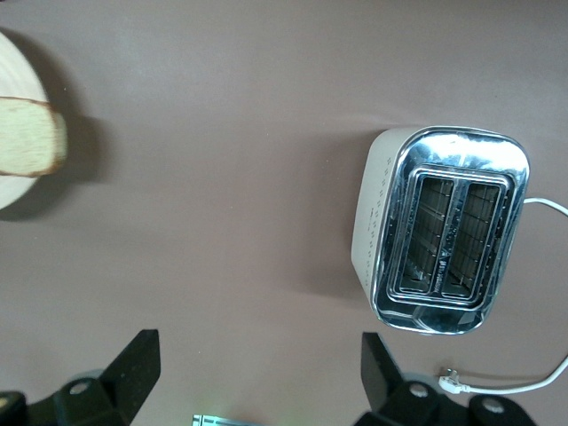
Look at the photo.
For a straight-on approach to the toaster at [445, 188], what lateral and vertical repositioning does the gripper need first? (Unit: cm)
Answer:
20.2cm right, 6.2cm up
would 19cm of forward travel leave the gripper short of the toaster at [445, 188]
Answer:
yes
